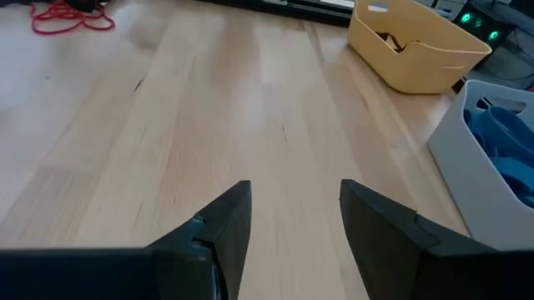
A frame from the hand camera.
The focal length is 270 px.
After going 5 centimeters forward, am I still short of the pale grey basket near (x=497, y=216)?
yes

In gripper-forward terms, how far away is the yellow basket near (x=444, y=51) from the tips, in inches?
I'd say 11.0 inches.

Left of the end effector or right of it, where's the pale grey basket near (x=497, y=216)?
Should be right.

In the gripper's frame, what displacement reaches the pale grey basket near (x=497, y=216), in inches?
The gripper should go 7.1 inches right, 2.9 inches down and 3.7 inches forward.

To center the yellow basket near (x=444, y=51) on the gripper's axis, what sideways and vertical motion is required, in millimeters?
In the end effector's frame, pointing the fingers straight at the yellow basket near (x=444, y=51) calls for a shift of 220 millimeters right and 54 millimeters up.

